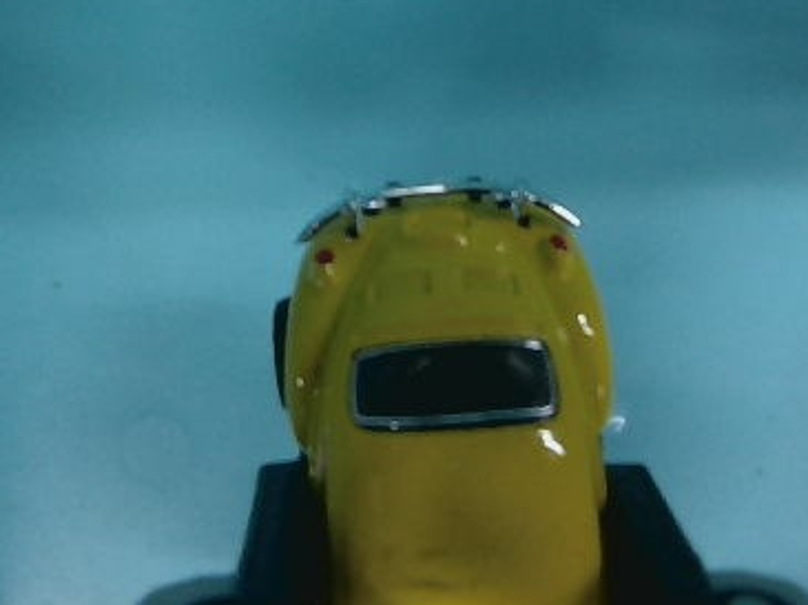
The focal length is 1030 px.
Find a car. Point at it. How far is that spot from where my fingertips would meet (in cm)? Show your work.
Where the fingertips would meet: pixel (452, 524), depth ≈ 16.0 cm
Car: pixel (443, 357), depth ≈ 13.8 cm
Ahead = object depth - fingertip depth = 13.8 - 16.0 = -2.2 cm
Right of the fingertips ≈ -0.3 cm
Down from the fingertips ≈ -3.0 cm
Distance = √(ahead² + right² + down²) = √((-2.2)² + (-0.3)² + (-3.0)²) = 3.7 cm
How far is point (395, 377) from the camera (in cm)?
13.8
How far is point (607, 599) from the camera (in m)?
0.14
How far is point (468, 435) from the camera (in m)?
0.13
